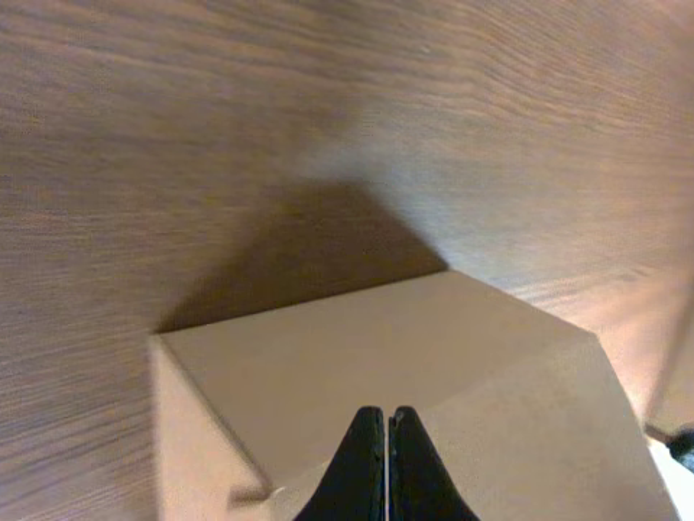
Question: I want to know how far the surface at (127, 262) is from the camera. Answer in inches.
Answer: Looks like 7.4in.

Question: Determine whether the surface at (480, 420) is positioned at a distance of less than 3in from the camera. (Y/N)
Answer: N

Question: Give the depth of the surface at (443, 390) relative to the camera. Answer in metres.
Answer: It's 0.178m away.

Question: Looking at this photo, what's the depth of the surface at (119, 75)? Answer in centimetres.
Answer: Estimated at 16.5cm.

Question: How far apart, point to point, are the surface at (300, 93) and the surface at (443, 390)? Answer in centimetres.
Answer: It comes to 13.7cm.

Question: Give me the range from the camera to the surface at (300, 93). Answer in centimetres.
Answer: Roughly 20.4cm from the viewpoint.

